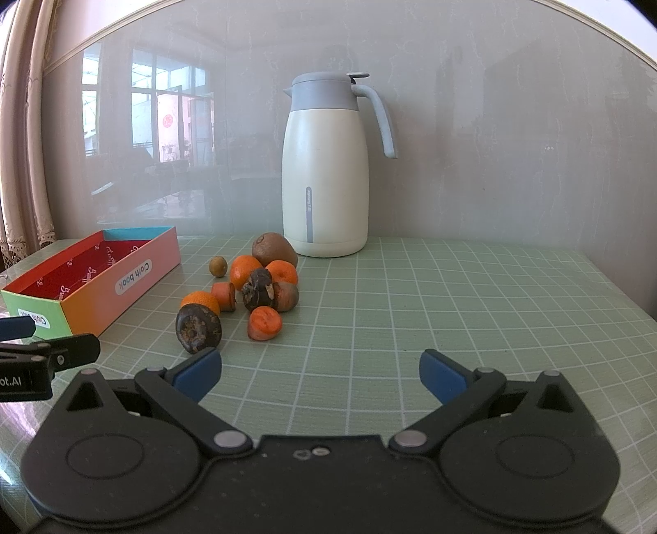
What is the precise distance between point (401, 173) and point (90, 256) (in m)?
0.54

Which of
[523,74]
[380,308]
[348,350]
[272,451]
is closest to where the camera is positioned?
[272,451]

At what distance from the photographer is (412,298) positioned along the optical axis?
325 mm

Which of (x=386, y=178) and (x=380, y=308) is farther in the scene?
(x=386, y=178)

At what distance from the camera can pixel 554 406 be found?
0.07m

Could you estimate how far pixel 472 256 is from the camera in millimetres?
435

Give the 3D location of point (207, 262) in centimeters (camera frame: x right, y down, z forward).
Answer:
(-16.7, -2.5, 42.7)

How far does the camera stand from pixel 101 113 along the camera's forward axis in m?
0.50

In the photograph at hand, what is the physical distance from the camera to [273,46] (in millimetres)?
419

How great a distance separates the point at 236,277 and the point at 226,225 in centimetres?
28.1

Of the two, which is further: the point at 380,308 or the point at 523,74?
the point at 523,74

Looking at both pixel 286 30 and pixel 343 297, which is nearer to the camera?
pixel 343 297

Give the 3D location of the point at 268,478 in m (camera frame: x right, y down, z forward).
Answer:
(-0.010, 0.035, 0.046)

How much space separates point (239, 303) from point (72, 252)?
0.997ft

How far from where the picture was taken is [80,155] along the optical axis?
0.55 meters

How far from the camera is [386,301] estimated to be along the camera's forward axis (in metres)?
0.32

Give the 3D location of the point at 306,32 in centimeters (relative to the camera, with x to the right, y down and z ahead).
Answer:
(-2.7, -42.7, 40.2)

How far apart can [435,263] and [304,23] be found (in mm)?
463

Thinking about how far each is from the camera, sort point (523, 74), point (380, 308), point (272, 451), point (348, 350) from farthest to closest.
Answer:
point (523, 74) > point (380, 308) > point (348, 350) > point (272, 451)

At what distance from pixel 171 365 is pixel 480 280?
1.186 ft

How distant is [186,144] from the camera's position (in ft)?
1.69

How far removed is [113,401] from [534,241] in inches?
25.16

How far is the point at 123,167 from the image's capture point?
55.0 centimetres
